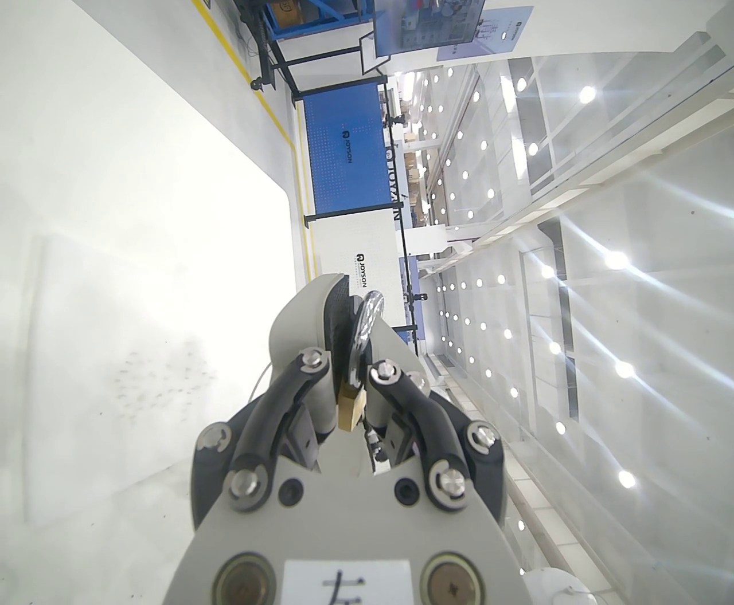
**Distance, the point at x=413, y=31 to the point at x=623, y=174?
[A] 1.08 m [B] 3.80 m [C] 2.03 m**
[B] 3.80 m

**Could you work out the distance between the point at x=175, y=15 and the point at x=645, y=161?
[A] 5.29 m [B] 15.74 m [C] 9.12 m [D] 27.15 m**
[A] 5.29 m

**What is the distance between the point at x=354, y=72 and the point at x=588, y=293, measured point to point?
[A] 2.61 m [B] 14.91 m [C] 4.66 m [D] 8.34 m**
[C] 4.66 m

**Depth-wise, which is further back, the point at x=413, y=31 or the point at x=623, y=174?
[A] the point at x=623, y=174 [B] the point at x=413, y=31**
[A] the point at x=623, y=174

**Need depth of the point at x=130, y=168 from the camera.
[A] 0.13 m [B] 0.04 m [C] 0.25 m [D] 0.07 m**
[C] 0.25 m

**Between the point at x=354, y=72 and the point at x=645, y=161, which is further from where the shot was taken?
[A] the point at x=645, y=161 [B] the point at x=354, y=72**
[A] the point at x=645, y=161

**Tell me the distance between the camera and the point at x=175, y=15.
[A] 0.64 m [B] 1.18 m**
[B] 1.18 m

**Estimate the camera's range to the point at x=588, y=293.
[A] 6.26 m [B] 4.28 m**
[B] 4.28 m

